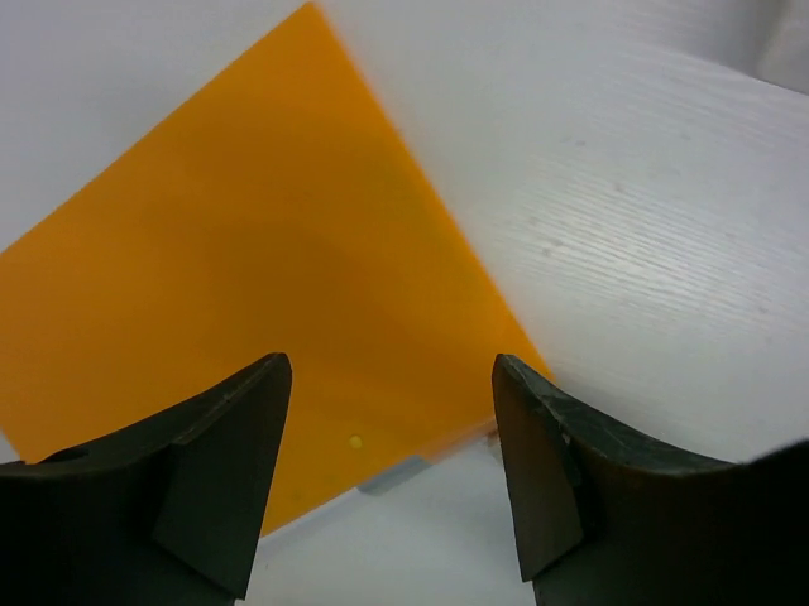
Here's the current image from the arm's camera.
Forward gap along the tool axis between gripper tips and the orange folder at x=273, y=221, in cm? 12.7 centimetres
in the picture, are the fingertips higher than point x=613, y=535 yes
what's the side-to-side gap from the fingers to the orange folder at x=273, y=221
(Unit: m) left by 0.068 metres
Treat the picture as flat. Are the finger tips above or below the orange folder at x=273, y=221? below
